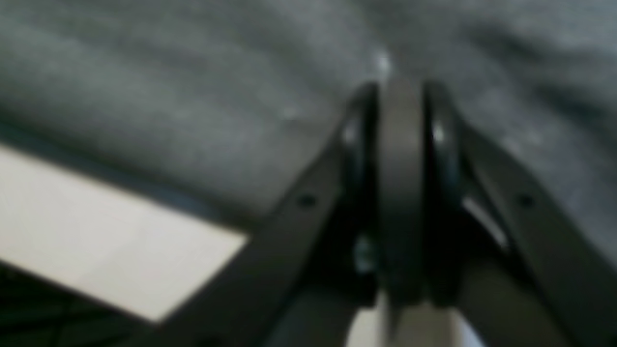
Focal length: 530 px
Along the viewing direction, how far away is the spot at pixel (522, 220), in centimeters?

7.2cm

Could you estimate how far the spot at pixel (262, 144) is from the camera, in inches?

5.3in

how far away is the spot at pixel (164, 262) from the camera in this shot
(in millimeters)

149mm

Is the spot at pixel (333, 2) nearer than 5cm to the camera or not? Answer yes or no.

no

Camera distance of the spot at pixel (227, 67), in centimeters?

14.0cm

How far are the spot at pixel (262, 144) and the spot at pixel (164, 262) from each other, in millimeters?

42mm

